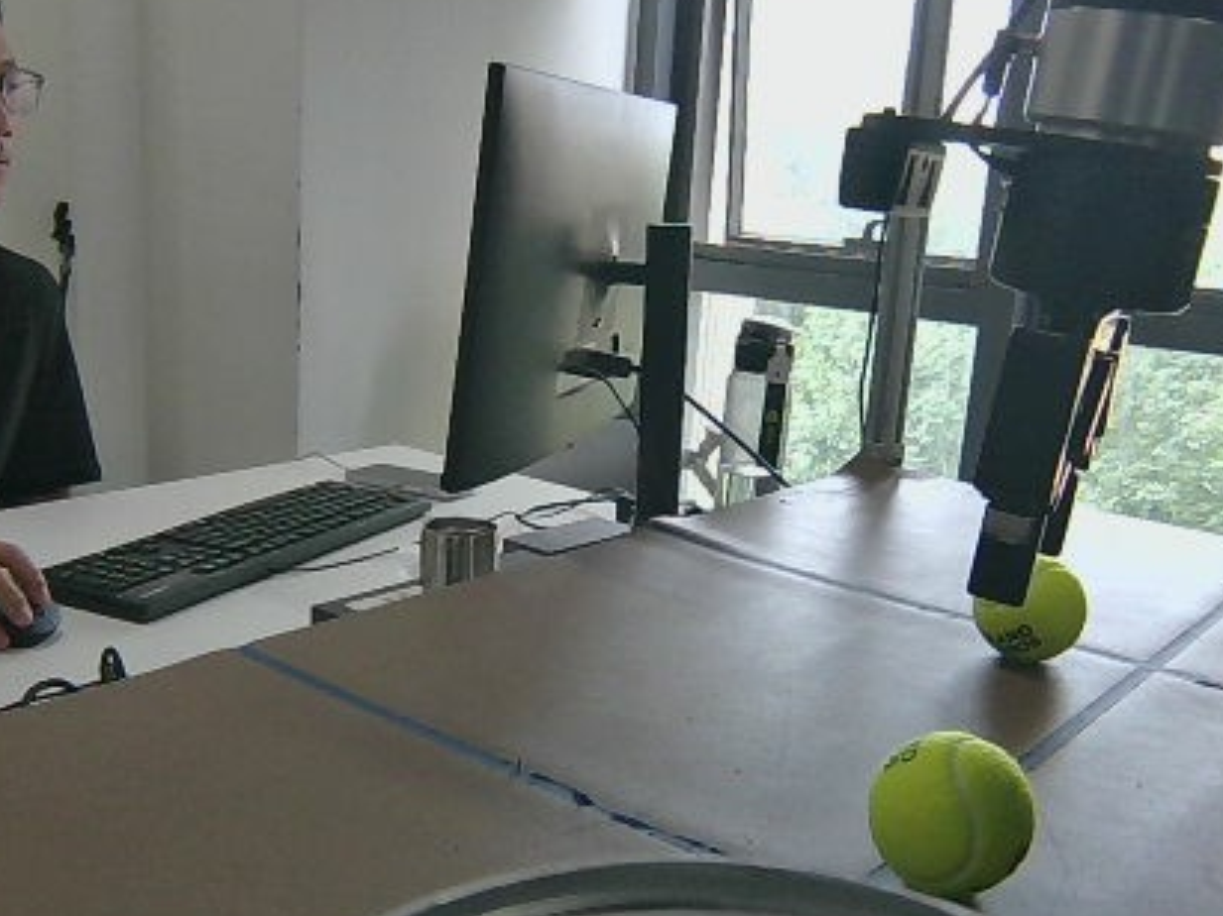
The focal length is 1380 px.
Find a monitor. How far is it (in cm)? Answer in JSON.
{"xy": [572, 156], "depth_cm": 113.1}
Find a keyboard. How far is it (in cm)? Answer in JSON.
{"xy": [215, 554], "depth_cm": 126.0}
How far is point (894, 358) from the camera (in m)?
1.330
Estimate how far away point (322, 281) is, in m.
2.420
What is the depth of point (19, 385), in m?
1.517
